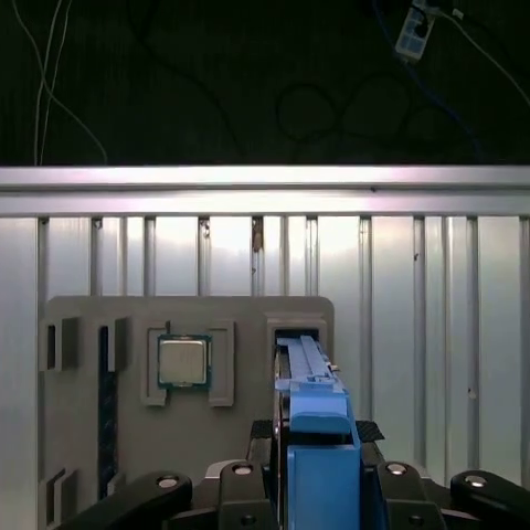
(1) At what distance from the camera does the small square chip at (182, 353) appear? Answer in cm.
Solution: Somewhere near 30.1 centimeters.
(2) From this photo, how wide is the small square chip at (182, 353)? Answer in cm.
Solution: 3.5 centimeters, roughly.
